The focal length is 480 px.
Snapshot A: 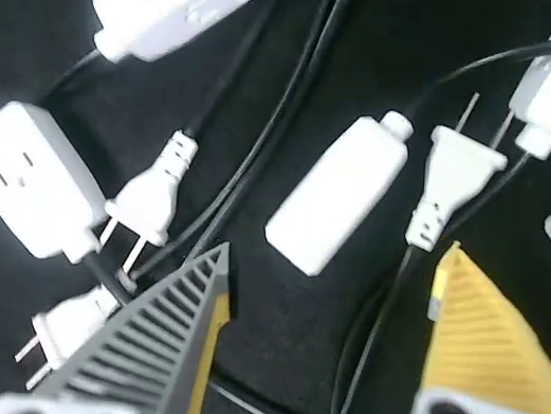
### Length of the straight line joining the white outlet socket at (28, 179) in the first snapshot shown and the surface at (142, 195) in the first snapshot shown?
About 3.8 cm, straight-line.

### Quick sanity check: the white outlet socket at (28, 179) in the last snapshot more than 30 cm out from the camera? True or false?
false

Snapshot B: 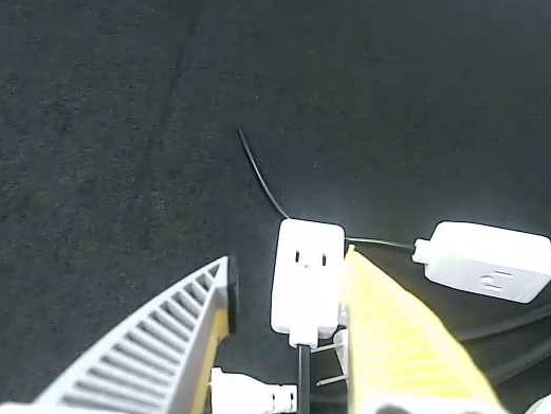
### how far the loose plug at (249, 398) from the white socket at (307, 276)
Around 5.3 cm, point to point.

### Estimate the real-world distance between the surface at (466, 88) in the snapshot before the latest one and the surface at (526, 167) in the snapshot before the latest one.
3.3 cm

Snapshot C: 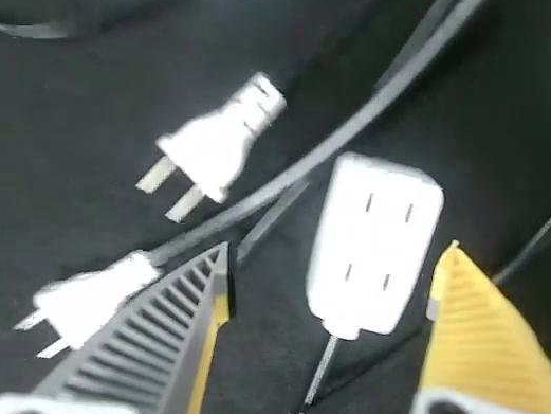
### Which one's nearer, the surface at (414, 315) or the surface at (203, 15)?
The surface at (203, 15) sits closer.

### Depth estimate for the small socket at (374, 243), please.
It's roughly 14.4 cm from the lens.

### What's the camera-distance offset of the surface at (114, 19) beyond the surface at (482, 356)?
Looks like 6.5 cm.

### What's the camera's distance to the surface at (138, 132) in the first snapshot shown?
17.5 cm, roughly.

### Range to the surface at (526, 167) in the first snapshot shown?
Looks like 16.4 cm.

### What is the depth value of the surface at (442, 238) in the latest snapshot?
About 15.8 cm from the camera.

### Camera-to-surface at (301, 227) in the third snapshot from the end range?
About 15.3 cm.

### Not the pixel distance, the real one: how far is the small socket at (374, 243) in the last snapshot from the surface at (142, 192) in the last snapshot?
The distance is about 7.6 cm.

